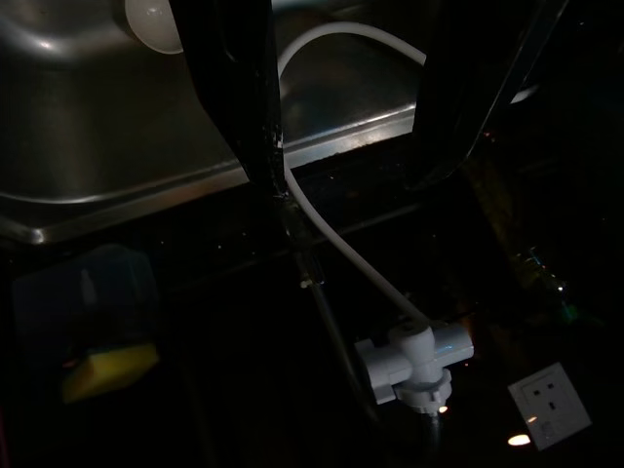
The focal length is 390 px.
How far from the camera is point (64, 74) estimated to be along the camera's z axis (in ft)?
1.295

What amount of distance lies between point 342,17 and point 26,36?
0.328 metres

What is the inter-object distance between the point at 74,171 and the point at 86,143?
0.106ft

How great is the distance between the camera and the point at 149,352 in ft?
1.415

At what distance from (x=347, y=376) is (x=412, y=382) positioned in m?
0.163

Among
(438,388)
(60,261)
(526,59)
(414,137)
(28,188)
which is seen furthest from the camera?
(60,261)

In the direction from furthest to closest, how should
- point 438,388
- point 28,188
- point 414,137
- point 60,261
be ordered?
point 60,261
point 28,188
point 438,388
point 414,137

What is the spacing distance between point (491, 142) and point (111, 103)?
467mm

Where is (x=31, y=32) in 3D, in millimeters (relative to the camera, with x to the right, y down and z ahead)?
(-267, -207, 375)

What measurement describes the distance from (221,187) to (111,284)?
0.508 ft

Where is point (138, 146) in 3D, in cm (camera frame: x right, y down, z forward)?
(-17.7, -10.3, 40.5)

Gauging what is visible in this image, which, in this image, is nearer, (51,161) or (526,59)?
(526,59)

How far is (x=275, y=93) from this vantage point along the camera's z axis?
0.246ft

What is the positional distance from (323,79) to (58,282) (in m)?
0.365

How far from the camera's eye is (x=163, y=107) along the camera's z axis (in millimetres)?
419

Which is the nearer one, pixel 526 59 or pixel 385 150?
pixel 526 59

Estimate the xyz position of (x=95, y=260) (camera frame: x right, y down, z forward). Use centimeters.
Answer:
(-22.8, 1.6, 41.5)

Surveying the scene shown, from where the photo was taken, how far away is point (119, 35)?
41.6 cm

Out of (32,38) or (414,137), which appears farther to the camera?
(32,38)

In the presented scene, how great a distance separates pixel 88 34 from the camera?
15.82 inches

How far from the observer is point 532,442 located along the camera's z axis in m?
0.473

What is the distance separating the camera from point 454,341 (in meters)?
0.280

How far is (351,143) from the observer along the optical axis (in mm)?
446
